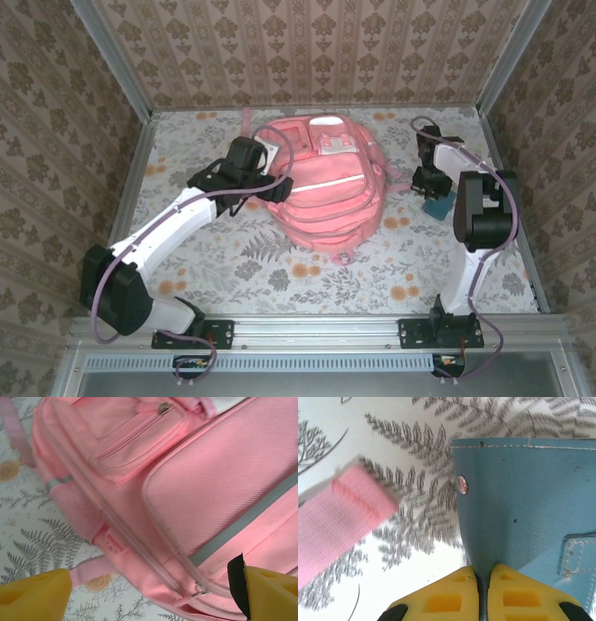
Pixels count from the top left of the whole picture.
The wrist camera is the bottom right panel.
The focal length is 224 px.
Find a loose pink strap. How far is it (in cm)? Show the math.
Pixel: (335, 518)
Edge pixels: (309, 500), (348, 550)
Size in the image = √((348 - 309)² + (550 - 500)²) = 63 px
Real size ≈ 2.6 cm
Distance = focal length · real size / size in the image = 224 · 2.6 / 63 = 9.2 cm
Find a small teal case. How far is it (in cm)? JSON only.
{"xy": [535, 504], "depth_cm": 9.3}
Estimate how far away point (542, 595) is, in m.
0.067
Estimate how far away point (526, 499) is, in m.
0.091
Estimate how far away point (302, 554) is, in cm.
9.4
